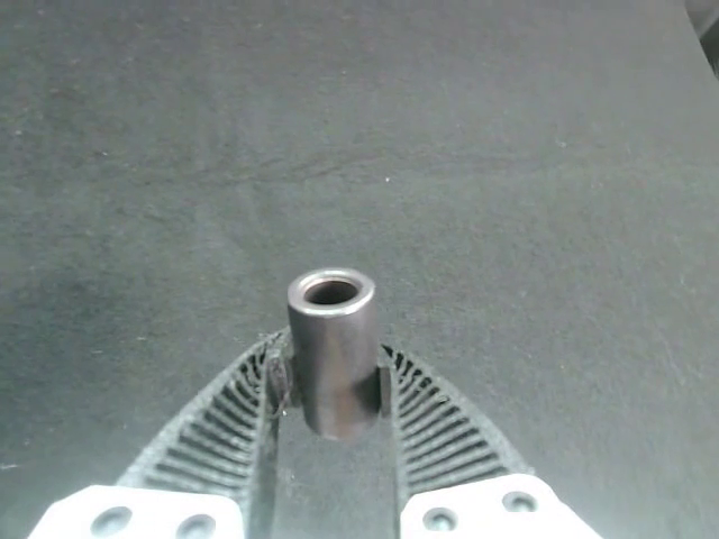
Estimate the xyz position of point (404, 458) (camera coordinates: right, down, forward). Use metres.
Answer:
(0.009, 0.034, 0.090)

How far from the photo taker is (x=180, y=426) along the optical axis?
0.09m

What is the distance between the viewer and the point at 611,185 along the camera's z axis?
339 mm

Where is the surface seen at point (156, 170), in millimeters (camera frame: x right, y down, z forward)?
(-87, -41, 225)

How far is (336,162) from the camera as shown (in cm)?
26.2

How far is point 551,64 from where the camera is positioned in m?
0.36

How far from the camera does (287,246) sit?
236 millimetres

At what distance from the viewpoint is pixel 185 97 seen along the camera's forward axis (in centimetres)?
24.2

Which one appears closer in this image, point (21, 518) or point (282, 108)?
point (21, 518)

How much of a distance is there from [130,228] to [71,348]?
53mm

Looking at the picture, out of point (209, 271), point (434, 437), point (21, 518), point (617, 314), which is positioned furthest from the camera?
point (617, 314)

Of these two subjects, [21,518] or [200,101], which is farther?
[200,101]

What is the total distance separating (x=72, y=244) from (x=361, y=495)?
0.15 metres

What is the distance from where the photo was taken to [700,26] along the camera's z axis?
61.6 cm

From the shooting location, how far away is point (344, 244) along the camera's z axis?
247 mm

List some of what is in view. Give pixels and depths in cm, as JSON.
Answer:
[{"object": "upright sleeve", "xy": [331, 336], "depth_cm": 11.1}]

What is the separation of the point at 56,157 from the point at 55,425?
0.349ft

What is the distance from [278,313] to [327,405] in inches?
4.22
